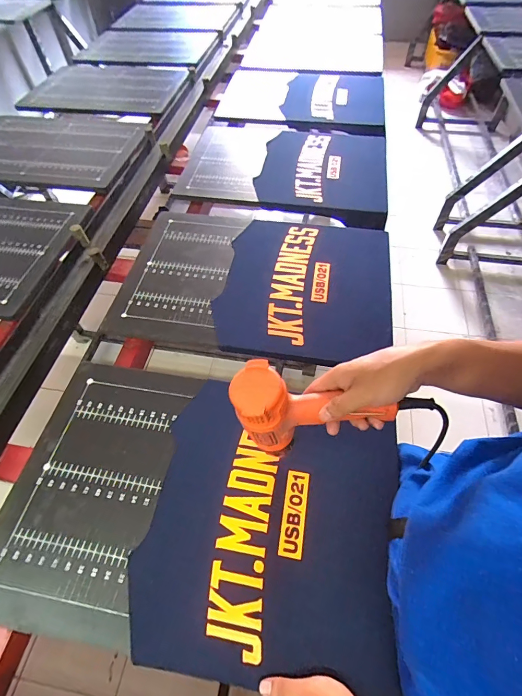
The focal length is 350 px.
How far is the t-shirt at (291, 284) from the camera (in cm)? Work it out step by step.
Opposite edges: (211, 305), (391, 305)
Physical size ≈ 40.4 cm
Apparent size = 391 − 211 = 180 px
Distance from the camera = focal length × physical size ÷ apparent size = 350 × 40.4 ÷ 180 = 78.6 cm
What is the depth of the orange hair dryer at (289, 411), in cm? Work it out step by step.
Opposite edges: (240, 369), (393, 420)
Physical size ≈ 19.3 cm
Apparent size = √((393 − 240)² + (420 − 369)²) = 161 px
Distance from the camera = focal length × physical size ÷ apparent size = 350 × 19.3 ÷ 161 = 42.0 cm
